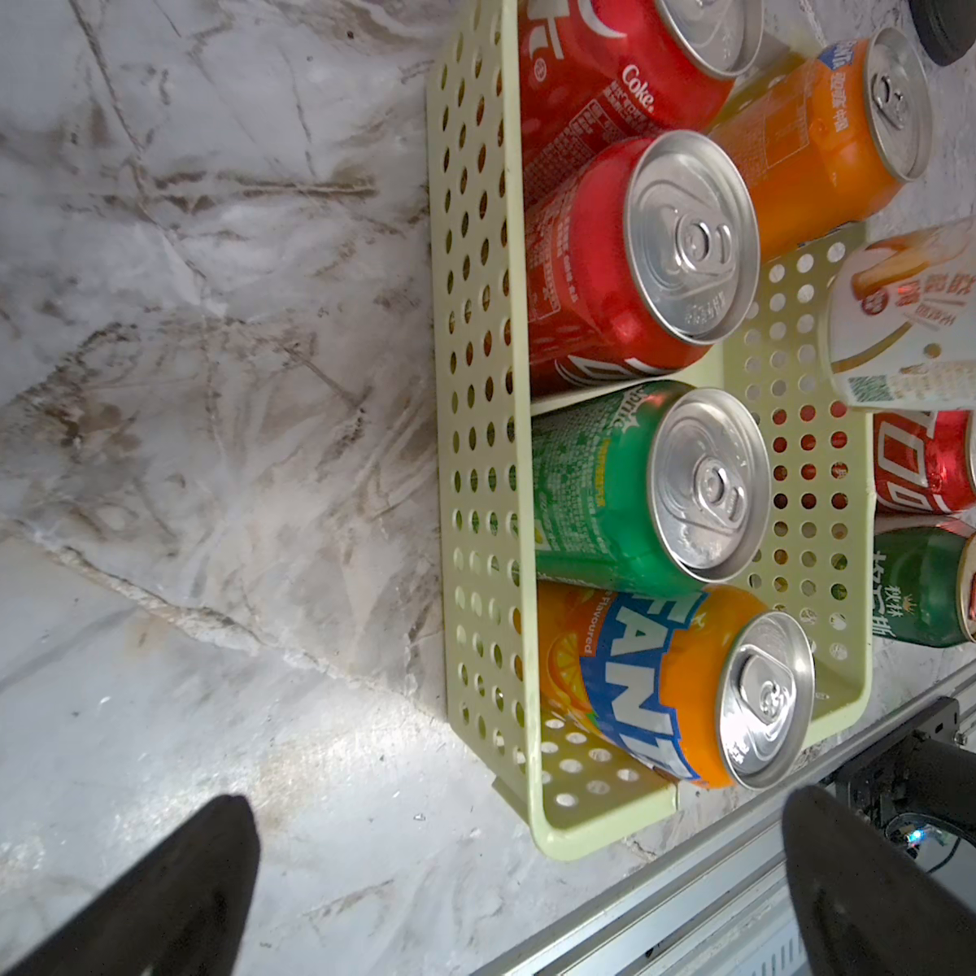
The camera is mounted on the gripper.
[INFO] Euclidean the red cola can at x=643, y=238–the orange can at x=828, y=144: 11.6 cm.
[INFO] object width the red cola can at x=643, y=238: 7.1 cm.
